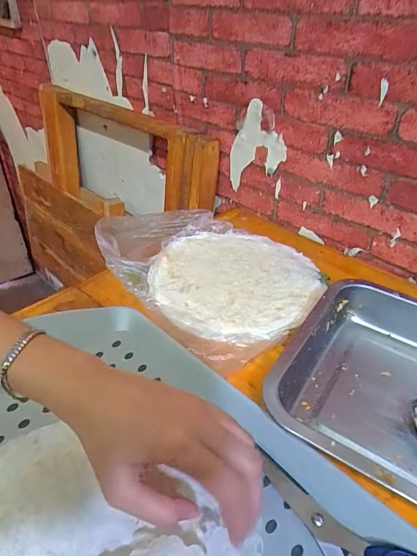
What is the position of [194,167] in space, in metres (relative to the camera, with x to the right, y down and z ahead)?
(-0.022, -0.173, 0.611)

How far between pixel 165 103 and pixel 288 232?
306mm

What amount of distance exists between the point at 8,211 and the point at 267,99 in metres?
1.17

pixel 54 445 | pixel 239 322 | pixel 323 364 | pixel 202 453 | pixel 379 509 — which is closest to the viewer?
pixel 202 453

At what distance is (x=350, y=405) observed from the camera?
0.34m

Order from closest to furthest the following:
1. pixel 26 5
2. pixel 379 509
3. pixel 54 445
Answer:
pixel 379 509
pixel 54 445
pixel 26 5

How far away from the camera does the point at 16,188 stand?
141.5 cm

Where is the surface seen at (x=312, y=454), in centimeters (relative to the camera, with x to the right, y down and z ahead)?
(7.7, 13.1, 28.9)

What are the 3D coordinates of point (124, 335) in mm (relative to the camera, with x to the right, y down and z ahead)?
(-86, 59, 397)

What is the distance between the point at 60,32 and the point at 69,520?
0.85 meters

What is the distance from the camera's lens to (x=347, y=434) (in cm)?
31.2

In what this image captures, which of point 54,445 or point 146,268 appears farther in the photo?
point 146,268

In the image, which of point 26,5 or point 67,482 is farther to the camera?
point 26,5

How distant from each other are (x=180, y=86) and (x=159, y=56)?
64mm

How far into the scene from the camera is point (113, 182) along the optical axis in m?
0.91

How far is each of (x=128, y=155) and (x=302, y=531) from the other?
741 millimetres

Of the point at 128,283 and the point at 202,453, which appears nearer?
the point at 202,453

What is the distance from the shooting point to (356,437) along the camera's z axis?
1.019ft

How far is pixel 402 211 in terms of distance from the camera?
1.509ft

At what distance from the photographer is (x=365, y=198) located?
1.586 ft

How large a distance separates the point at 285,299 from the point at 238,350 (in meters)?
0.10

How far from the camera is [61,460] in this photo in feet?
0.96

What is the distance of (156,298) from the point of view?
44.2 centimetres
